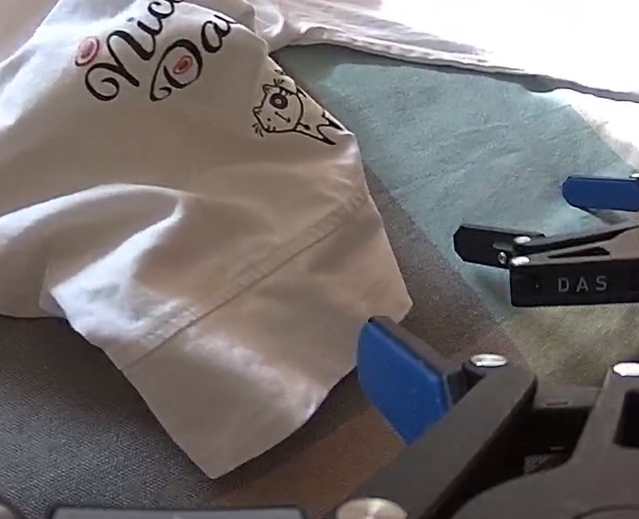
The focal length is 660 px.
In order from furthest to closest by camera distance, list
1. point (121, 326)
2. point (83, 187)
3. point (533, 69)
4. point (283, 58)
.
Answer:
point (533, 69)
point (283, 58)
point (83, 187)
point (121, 326)

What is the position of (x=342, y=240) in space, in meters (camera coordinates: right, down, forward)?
(0.010, -0.008, 0.279)

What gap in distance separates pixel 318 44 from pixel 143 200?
21.4cm

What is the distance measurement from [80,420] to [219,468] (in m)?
0.057

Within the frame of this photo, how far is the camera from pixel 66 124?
239mm

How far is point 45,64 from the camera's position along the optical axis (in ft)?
0.800

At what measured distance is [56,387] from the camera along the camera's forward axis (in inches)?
9.63

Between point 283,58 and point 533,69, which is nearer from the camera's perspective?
point 283,58

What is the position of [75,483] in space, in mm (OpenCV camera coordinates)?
(-86, 86, 226)

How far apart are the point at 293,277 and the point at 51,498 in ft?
0.413

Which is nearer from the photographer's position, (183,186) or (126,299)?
(126,299)

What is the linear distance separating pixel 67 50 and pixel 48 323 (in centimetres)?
11.5

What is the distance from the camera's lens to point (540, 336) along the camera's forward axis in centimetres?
32.2

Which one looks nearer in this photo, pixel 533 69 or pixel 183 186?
pixel 183 186

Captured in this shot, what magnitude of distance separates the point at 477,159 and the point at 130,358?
24.4cm

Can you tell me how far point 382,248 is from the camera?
0.297m

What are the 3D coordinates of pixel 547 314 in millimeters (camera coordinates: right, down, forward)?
(119, 30, 330)

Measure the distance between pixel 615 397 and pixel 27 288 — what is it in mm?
223

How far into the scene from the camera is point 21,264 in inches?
9.47

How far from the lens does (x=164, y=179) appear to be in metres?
0.256

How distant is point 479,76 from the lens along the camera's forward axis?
42.9 cm

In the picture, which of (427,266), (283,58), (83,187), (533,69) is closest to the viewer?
(83,187)

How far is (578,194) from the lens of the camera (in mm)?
369
